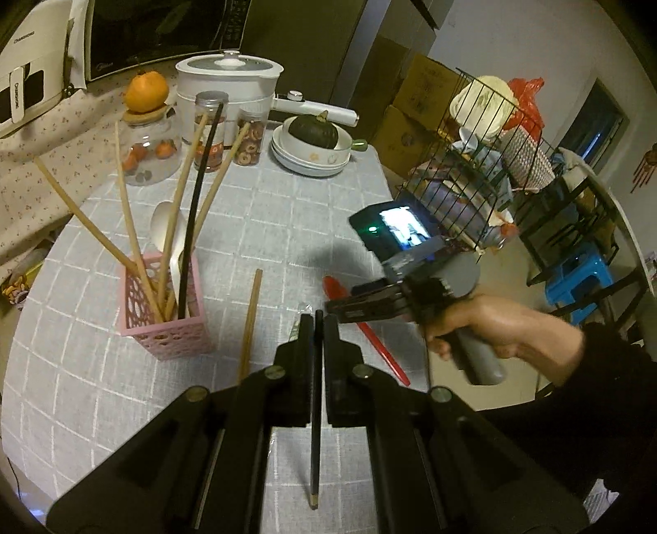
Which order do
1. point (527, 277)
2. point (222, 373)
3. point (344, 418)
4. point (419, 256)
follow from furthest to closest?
point (527, 277) → point (222, 373) → point (419, 256) → point (344, 418)

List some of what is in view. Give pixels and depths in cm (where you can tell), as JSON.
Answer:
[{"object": "pale spoon", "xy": [164, 226], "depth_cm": 17.6}, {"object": "pink holder", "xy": [164, 329], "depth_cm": 16.2}, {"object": "black chopstick", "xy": [315, 431]}, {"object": "wire rack", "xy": [485, 164]}, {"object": "white pot", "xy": [228, 82], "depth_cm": 33.6}]

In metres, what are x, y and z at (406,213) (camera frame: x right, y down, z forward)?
(0.079, -0.053, 0.242)

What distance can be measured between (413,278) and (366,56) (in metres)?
0.694

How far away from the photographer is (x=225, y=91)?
34.6cm

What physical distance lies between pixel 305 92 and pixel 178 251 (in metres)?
0.754

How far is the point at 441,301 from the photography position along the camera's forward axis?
0.189 meters

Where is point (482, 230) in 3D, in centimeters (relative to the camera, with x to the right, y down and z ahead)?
(34.4, -7.7, 48.4)

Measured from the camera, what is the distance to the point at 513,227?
487 mm

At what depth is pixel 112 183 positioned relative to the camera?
0.322 meters

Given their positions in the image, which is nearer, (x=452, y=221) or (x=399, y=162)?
(x=452, y=221)

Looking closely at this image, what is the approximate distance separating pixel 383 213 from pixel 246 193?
0.281 meters

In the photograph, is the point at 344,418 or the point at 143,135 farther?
the point at 143,135

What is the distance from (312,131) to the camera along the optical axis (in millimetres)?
425

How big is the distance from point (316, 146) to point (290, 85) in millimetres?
486

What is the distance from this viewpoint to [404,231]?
21.8 cm

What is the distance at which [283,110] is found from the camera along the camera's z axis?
0.485 meters

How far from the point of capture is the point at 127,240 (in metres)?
0.282
